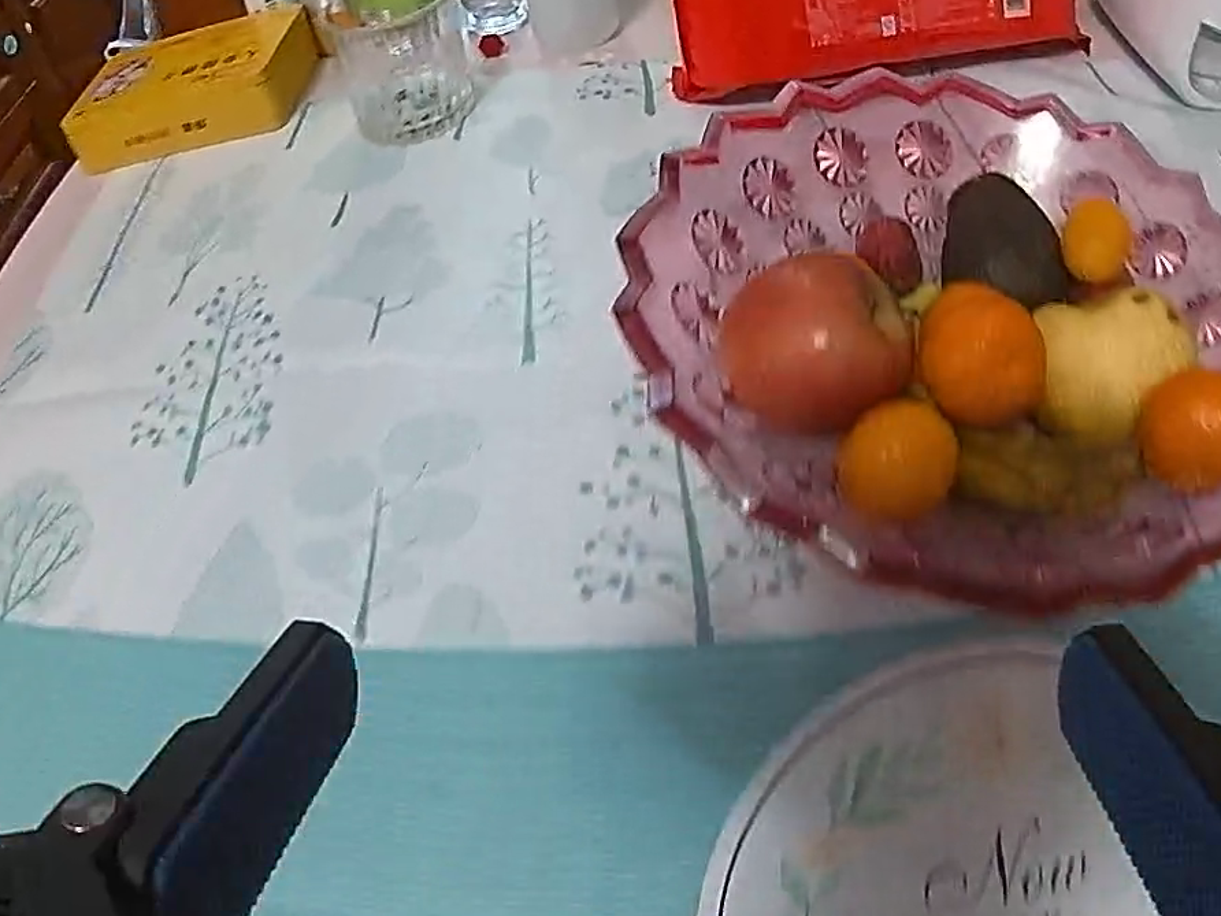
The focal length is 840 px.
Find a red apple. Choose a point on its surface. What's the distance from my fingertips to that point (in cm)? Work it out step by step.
Where the fingertips would meet: pixel (695, 612), depth ≈ 13.1 cm
Red apple: pixel (812, 345), depth ≈ 27.1 cm
Forward = object depth - fingertip depth = 27.1 - 13.1 = 14.0 cm
Right of the fingertips ≈ 3.8 cm
Down from the fingertips ≈ -5.0 cm
Total distance = √(forward² + right² + down²) = √(14.0² + 3.8² + (-5.0)²) = 15.3 cm
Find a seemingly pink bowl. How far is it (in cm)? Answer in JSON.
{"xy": [789, 178], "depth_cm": 37.3}
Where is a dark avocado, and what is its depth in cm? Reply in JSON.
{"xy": [1002, 240], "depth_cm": 33.3}
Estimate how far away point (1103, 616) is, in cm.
28.6
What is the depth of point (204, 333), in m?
0.384
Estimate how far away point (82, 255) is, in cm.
43.3
